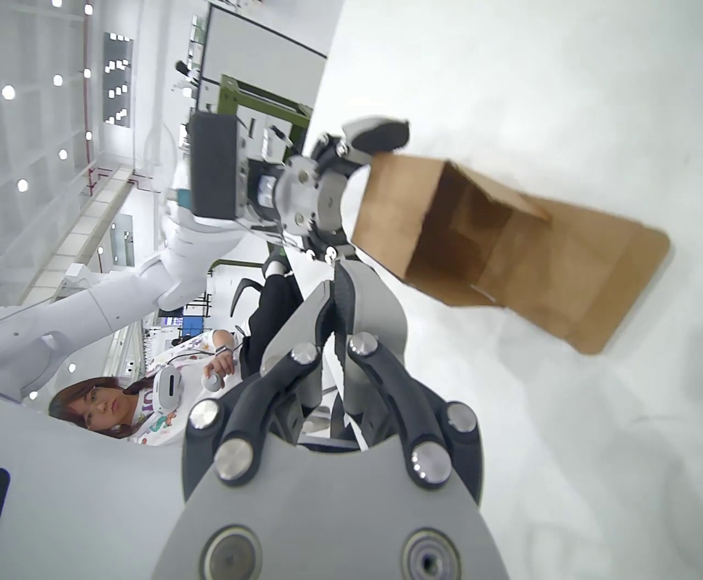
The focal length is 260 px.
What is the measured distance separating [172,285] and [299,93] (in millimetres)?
1380

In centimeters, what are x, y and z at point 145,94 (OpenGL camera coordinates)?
(-392.9, 355.0, -486.7)

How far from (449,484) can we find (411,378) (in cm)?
2.7

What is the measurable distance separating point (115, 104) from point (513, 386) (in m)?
7.68

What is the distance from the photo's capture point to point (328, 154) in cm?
21.2

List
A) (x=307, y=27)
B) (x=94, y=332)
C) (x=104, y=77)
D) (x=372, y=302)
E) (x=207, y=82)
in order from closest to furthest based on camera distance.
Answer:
1. (x=372, y=302)
2. (x=94, y=332)
3. (x=207, y=82)
4. (x=307, y=27)
5. (x=104, y=77)

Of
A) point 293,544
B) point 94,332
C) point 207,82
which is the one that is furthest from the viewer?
point 207,82

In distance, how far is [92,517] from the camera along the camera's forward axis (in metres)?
0.25

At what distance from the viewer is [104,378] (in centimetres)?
83.9

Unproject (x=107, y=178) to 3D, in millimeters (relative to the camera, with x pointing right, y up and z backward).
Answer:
(-5277, 2135, -5514)

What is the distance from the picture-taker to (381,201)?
20.9cm

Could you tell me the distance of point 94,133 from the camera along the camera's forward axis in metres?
5.18

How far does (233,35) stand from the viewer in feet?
3.93

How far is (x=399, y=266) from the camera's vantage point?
18.8cm

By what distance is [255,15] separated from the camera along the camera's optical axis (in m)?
3.64

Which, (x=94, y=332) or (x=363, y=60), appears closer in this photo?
(x=363, y=60)

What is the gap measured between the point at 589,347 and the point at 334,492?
0.18 meters

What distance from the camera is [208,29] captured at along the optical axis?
1.16 meters

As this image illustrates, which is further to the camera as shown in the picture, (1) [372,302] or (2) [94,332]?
(2) [94,332]

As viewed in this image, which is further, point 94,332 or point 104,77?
point 104,77

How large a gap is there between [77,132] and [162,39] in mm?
2672

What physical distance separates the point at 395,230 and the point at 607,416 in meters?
0.17

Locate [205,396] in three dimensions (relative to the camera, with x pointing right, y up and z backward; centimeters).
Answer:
(-45.5, -39.9, -83.2)
